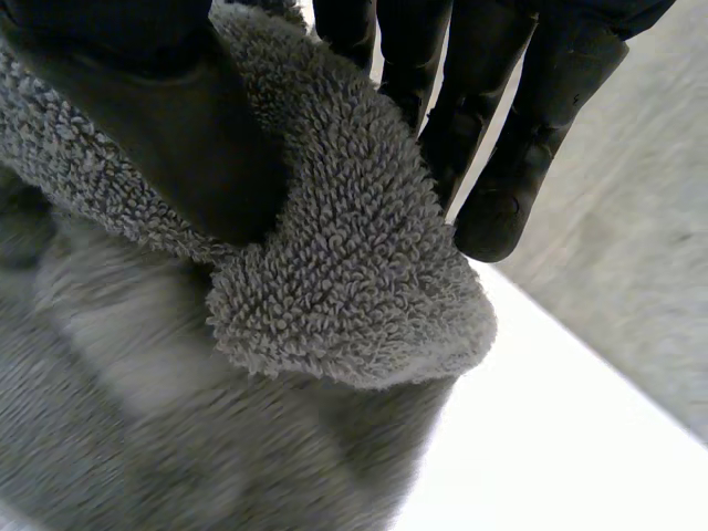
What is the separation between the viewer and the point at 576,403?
1.153ft

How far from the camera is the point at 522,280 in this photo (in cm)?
54.4

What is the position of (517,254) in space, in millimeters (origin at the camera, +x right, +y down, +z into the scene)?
(211, -9, 550)

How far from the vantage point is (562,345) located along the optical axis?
1.473 ft

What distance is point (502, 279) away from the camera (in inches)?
21.30

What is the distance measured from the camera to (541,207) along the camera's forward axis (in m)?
0.53

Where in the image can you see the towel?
(354, 277)

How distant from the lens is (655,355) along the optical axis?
1.487 feet

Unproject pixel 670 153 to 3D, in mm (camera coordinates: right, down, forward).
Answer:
(333, -113, 448)

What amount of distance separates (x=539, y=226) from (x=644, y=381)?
0.20 meters

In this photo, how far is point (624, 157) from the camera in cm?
47.6

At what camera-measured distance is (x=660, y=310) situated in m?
0.45

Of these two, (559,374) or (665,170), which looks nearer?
(559,374)

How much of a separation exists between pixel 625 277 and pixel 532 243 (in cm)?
10.7

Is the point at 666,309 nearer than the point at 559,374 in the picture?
No

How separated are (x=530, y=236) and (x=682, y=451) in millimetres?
264

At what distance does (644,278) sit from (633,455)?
210 millimetres
